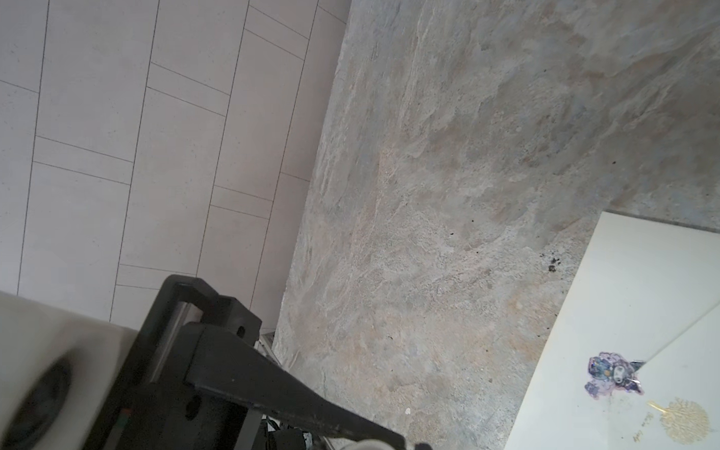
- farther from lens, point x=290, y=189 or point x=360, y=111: Point x=290, y=189.
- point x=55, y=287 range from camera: 59cm.
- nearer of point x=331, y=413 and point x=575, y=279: Point x=331, y=413.
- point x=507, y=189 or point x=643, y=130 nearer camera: Point x=643, y=130.
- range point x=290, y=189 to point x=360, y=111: 25cm.
